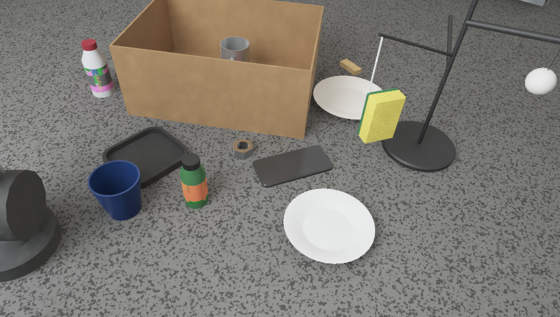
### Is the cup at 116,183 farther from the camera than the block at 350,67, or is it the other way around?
The block.

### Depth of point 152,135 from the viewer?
Approx. 84.0 centimetres.

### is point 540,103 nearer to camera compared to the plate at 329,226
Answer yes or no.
No.

